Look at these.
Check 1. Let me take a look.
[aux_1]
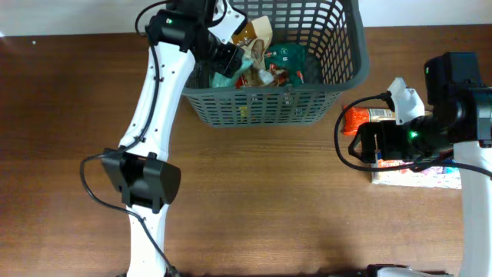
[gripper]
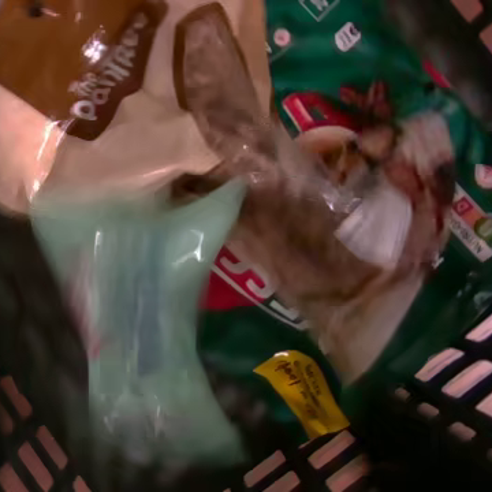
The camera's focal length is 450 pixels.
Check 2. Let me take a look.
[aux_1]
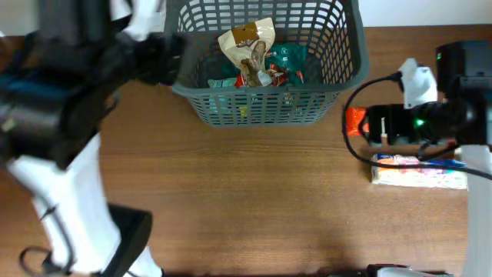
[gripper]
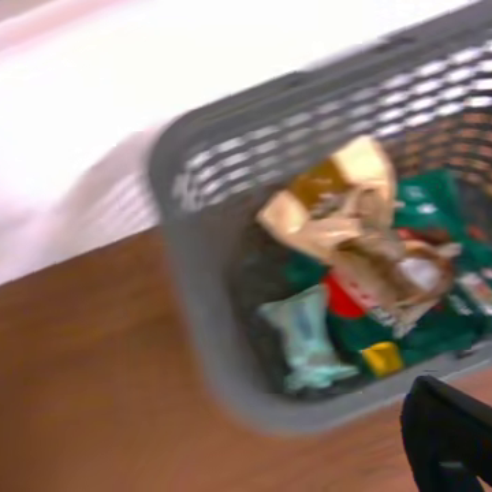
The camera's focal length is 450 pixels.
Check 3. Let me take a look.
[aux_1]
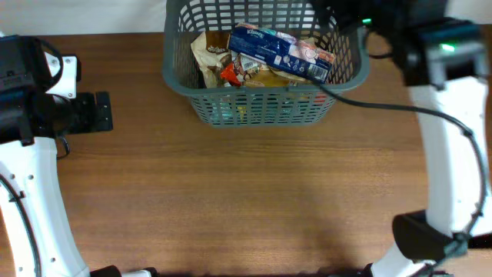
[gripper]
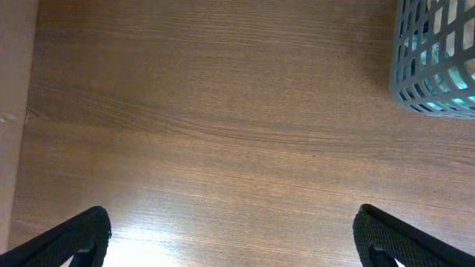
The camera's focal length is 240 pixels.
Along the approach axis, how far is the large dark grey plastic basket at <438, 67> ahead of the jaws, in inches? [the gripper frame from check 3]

Approximately 7 inches.

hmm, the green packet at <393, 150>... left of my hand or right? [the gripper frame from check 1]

It's right for the green packet at <393, 150>.

